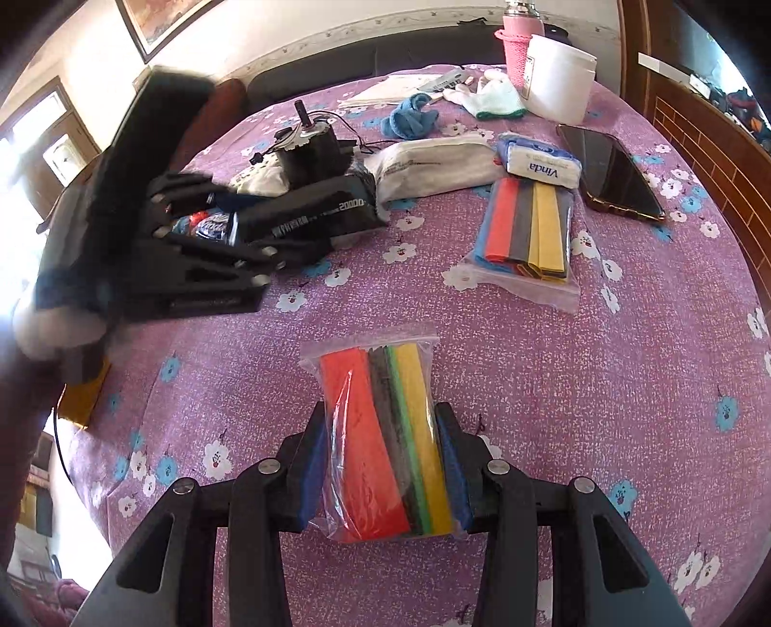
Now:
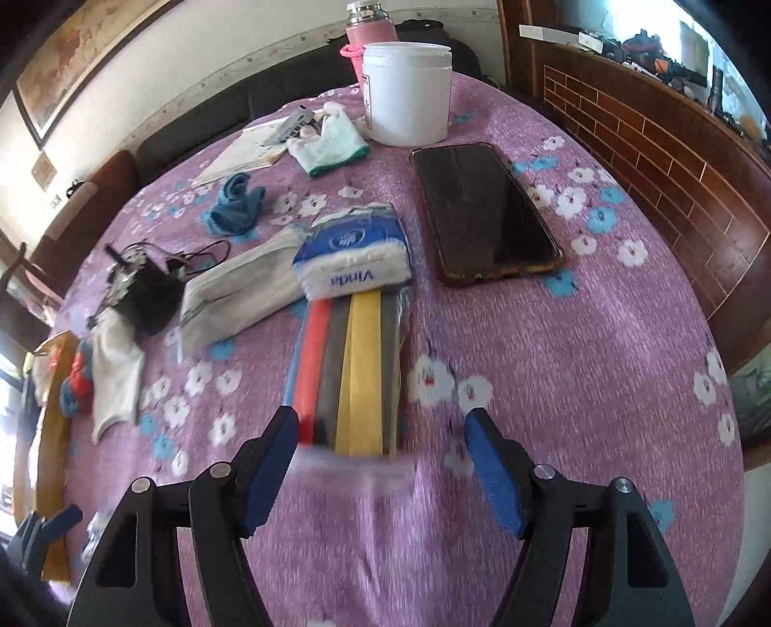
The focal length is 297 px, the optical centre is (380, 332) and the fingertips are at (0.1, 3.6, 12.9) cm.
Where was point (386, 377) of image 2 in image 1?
[563, 232]
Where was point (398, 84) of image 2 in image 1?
[556, 72]
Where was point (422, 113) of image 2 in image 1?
[569, 99]
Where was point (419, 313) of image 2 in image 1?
[578, 210]
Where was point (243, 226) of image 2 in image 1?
[416, 134]
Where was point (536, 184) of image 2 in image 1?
[647, 172]
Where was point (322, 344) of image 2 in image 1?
[514, 204]
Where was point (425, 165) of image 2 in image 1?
[571, 135]
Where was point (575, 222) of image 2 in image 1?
[673, 202]
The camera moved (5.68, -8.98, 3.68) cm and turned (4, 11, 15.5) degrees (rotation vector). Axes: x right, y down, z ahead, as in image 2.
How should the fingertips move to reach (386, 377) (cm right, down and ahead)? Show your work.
In image 1: (563, 232)
Lens distortion: too large to triangulate
Depth by eye ≈ 12.5 cm
Right of the camera = (x - centre x) × depth / focal length = (386 - 380) × 12.5 / 297 = 0.3 cm
Down from the camera = (y - centre y) × depth / focal length = (377 - 332) × 12.5 / 297 = 1.9 cm
Offset = (right, down, depth) - fingertips = (0.3, 1.9, 12.5) - (0.1, 3.6, 12.9) = (0.2, -1.7, -0.4) cm
Would closing now pinch that exact spot? maybe
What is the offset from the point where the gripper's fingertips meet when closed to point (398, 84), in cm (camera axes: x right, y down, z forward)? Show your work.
In image 1: (556, 72)
Lens distortion: too large to triangulate
Depth by eye ≈ 19.1 cm
Right of the camera ≈ 1.5 cm
Down from the camera ≈ -21.7 cm
Offset = (right, down, depth) - fingertips = (1.5, -21.7, 19.1) - (0.1, 3.6, 12.9) = (1.4, -25.3, 6.2) cm
Would closing now pinch that exact spot? no
